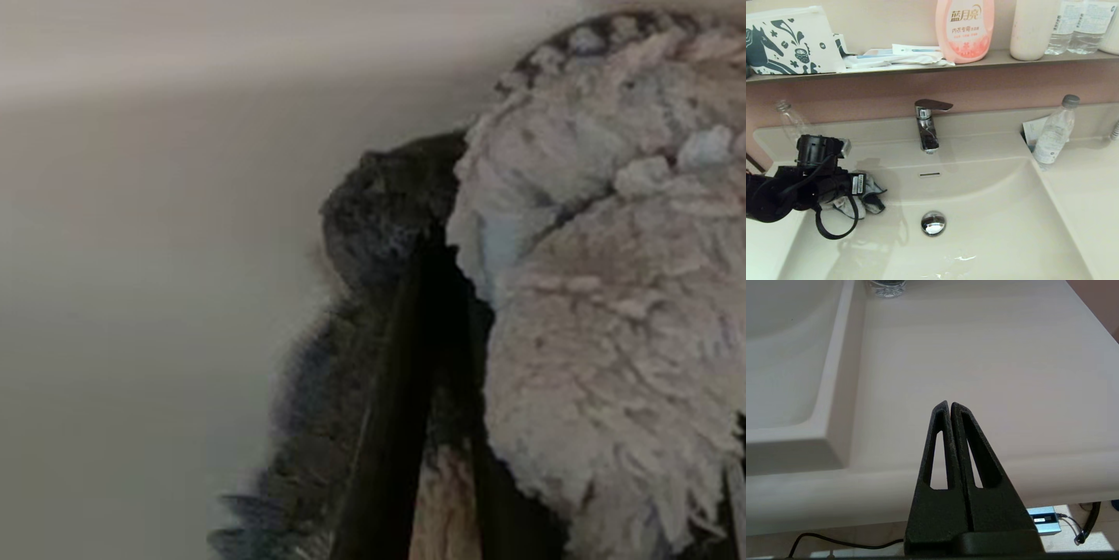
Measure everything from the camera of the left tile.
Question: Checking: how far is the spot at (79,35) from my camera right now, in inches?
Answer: The spot at (79,35) sits about 5.5 in away.

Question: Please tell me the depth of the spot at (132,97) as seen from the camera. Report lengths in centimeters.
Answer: 14.3 cm.

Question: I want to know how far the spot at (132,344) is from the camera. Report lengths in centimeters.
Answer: Its depth is about 16.0 cm.

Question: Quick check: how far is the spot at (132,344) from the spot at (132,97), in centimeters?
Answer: 3.3 cm or so.

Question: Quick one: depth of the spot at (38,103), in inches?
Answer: Around 5.7 in.

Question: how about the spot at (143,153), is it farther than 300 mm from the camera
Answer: No.

